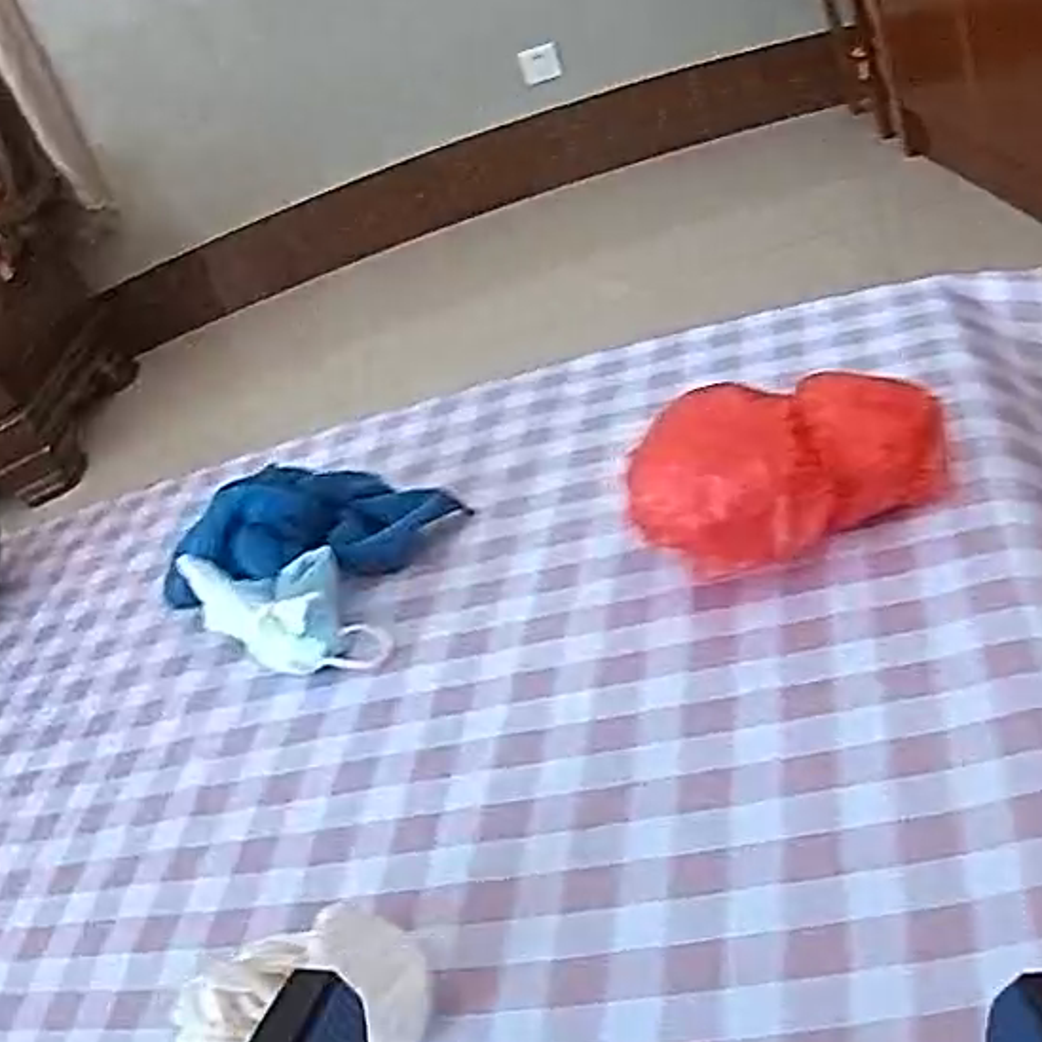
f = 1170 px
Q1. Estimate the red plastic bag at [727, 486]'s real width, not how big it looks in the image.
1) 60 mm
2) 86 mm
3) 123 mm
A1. 1

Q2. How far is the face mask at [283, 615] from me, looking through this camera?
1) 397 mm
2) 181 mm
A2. 1

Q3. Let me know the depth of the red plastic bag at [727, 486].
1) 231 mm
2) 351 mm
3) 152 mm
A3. 2

